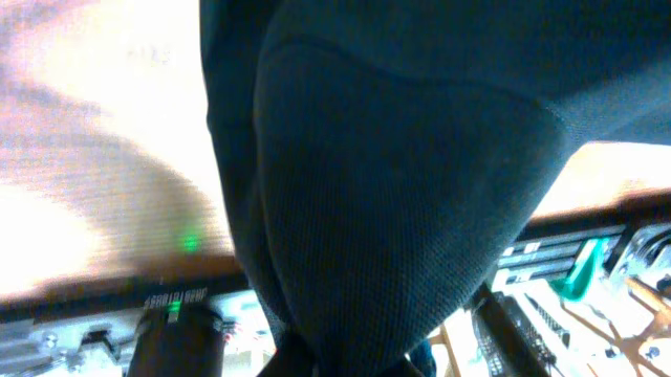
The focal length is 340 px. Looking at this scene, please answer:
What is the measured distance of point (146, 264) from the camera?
0.861ft

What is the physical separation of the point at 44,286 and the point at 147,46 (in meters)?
0.207

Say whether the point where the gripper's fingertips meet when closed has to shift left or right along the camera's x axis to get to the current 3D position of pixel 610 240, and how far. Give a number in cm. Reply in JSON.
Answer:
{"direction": "right", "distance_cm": 25.8}

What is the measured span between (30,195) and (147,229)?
0.070 metres

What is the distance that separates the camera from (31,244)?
0.235 metres

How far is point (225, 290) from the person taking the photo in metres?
0.262

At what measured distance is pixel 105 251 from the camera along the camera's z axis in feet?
0.818

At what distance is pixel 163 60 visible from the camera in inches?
7.37

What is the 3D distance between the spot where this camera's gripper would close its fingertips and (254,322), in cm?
19.7

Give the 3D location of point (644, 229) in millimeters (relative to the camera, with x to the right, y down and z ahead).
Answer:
(279, 37, 307)

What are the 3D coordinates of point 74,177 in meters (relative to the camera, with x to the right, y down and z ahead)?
(-0.167, -0.007, 0.215)

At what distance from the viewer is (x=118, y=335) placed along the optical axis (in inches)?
9.96

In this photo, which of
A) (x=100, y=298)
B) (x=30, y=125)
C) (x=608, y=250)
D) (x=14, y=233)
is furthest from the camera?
(x=608, y=250)

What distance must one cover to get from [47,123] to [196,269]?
141mm

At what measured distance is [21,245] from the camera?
23.4 centimetres

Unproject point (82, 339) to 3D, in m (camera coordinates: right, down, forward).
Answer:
(-0.191, 0.113, 0.252)

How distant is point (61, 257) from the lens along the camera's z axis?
0.245m

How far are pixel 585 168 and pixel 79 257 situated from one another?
1.354 ft

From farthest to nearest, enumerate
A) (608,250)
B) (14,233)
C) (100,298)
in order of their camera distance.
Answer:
(608,250) → (100,298) → (14,233)

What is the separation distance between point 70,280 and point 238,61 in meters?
0.217

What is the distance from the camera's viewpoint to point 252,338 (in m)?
0.276

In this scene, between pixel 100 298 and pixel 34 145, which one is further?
pixel 100 298

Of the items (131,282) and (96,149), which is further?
(131,282)

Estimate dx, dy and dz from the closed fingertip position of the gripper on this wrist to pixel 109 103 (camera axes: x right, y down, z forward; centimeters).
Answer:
(-13.0, -8.3, 9.9)

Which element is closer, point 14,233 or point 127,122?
point 127,122

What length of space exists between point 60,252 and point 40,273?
0.088ft

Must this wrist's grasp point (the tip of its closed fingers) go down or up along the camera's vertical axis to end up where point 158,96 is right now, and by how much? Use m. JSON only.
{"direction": "up", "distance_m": 0.088}
